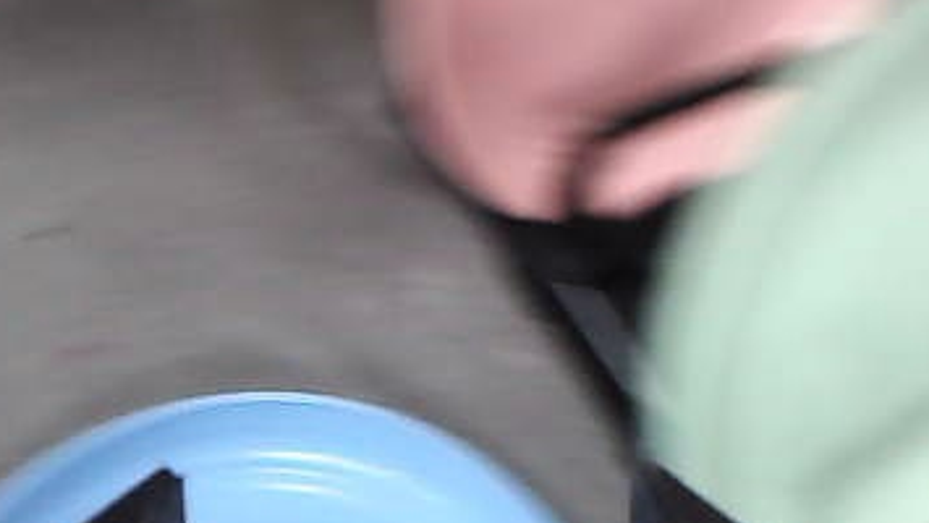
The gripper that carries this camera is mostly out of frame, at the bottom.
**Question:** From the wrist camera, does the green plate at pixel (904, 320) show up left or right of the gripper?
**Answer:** right

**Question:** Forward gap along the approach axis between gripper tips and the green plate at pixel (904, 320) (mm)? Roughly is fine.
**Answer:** 203

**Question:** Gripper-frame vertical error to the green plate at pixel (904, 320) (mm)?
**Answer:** down: 77

